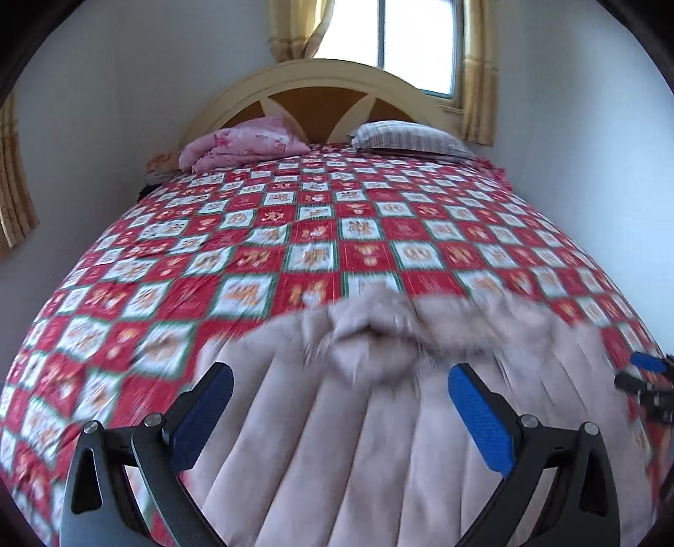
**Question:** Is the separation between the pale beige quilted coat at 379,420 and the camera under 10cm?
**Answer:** Nope.

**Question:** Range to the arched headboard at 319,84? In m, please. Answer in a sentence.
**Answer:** The camera is separated from the arched headboard at 319,84 by 1.056m.

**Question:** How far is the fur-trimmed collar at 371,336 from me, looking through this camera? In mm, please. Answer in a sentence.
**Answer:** The z-distance from the camera to the fur-trimmed collar at 371,336 is 236mm.

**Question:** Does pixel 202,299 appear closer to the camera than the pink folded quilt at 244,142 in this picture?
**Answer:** Yep.

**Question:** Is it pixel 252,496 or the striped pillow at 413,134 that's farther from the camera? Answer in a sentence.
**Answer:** Between pixel 252,496 and the striped pillow at 413,134, the object deeper in the scene is the striped pillow at 413,134.

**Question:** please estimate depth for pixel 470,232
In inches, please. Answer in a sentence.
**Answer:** Relative to the camera, pixel 470,232 sits at a depth of 19.9in.

